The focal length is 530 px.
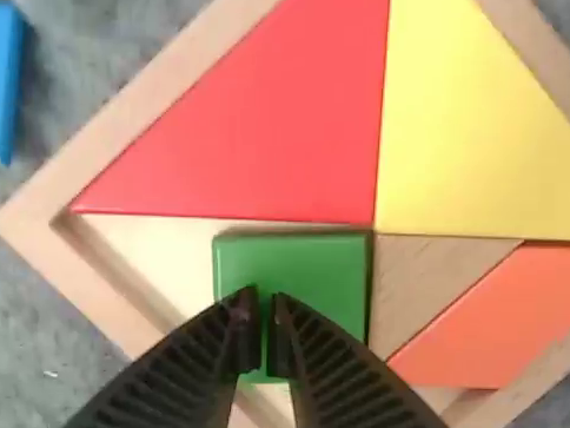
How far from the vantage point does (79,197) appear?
0.119m

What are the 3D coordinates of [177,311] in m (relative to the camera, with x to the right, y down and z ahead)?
(-0.026, 0.024, 0.131)

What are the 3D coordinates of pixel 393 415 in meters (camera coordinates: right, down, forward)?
(0.018, 0.033, 0.087)

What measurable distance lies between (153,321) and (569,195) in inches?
3.95

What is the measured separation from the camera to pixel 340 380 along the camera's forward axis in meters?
0.098

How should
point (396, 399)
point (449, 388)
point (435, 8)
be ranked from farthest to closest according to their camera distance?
1. point (449, 388)
2. point (435, 8)
3. point (396, 399)

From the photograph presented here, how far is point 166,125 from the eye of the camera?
0.381ft

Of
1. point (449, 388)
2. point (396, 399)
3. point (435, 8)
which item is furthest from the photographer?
point (449, 388)

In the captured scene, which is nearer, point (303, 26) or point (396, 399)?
point (396, 399)

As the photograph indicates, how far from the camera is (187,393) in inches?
3.63

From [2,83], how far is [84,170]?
24mm

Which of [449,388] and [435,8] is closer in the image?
[435,8]

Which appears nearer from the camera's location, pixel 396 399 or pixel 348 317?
pixel 396 399

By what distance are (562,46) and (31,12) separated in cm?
11.7

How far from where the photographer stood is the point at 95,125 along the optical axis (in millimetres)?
116

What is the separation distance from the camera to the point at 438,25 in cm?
11.2

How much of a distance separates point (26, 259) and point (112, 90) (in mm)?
43

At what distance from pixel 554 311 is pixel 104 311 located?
10.6 cm

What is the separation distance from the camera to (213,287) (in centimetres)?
13.0

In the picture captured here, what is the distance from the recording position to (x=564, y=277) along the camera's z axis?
124 millimetres

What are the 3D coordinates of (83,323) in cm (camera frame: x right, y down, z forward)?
(-5.0, 2.7, 13.3)

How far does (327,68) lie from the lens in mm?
114

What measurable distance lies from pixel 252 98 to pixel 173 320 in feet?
0.187
